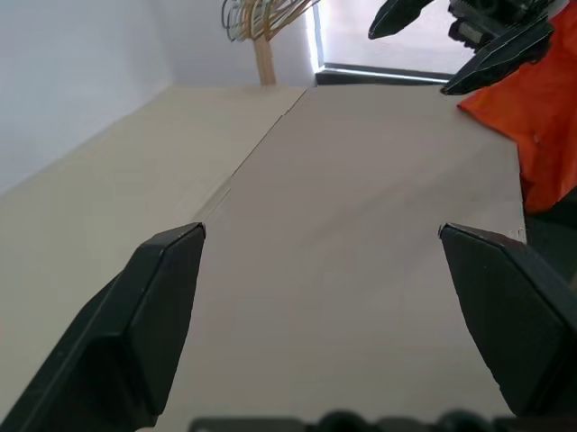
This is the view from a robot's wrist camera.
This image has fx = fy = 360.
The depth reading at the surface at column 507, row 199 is 42 cm.
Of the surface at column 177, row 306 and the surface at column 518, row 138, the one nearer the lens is the surface at column 177, row 306.
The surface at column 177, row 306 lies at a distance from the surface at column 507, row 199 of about 44 cm.
